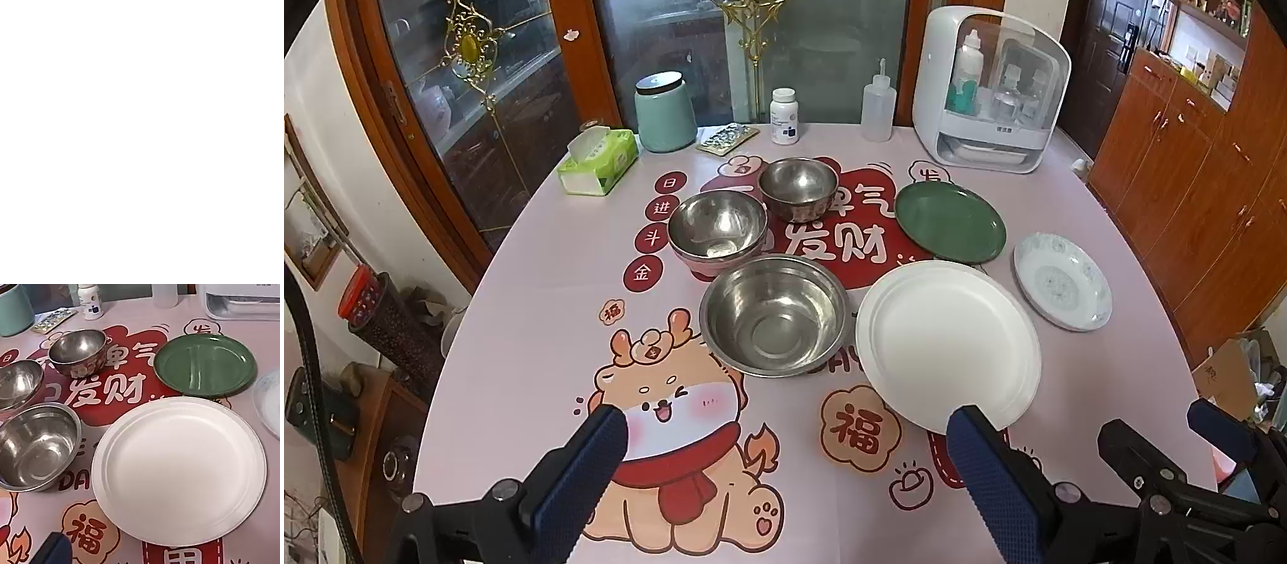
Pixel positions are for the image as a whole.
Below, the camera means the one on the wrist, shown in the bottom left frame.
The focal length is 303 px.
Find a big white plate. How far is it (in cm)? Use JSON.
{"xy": [179, 469], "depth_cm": 40.6}
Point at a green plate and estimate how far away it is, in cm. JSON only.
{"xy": [205, 365], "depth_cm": 52.2}
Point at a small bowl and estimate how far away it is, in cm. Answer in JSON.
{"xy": [77, 353], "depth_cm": 52.4}
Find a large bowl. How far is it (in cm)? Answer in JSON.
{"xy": [34, 453], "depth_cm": 42.9}
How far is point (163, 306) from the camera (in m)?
0.67
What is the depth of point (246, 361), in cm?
50.8
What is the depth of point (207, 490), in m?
0.39
